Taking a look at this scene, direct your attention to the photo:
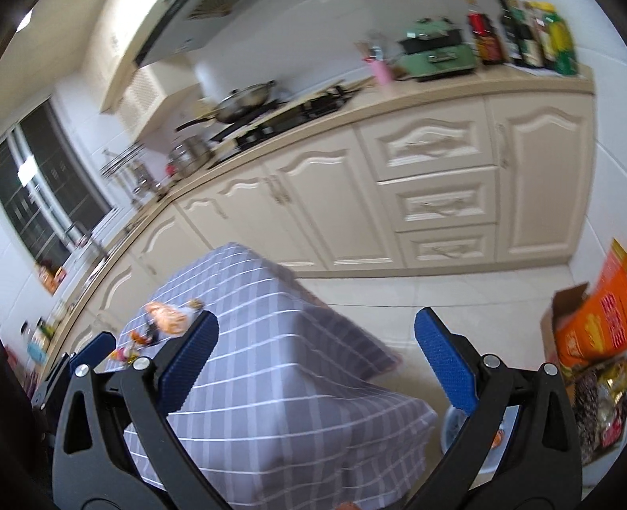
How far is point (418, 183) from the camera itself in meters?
0.715

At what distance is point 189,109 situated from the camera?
1.428m

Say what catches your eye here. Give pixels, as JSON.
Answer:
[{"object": "orange bag", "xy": [597, 327]}]

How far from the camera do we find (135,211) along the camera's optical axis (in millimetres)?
1575

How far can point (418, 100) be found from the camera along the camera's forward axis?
51.9 centimetres

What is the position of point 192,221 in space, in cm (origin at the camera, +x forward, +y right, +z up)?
(141.3, -76.5, 20.5)

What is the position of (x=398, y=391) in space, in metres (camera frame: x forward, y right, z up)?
(0.761, 0.307, -0.502)

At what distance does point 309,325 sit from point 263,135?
866 mm

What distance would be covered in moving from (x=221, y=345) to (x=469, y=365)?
1.012ft

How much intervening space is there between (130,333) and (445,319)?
1067mm

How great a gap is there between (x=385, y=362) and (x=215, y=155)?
1.666 m

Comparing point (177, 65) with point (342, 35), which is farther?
point (177, 65)

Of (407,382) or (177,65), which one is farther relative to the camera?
(177,65)

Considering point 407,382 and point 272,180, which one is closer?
point 407,382

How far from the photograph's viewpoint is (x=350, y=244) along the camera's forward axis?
41.66 inches

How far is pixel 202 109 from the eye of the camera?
1.358 metres

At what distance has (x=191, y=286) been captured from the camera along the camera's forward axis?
1.532ft

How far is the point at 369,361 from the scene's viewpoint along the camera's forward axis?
0.394 m
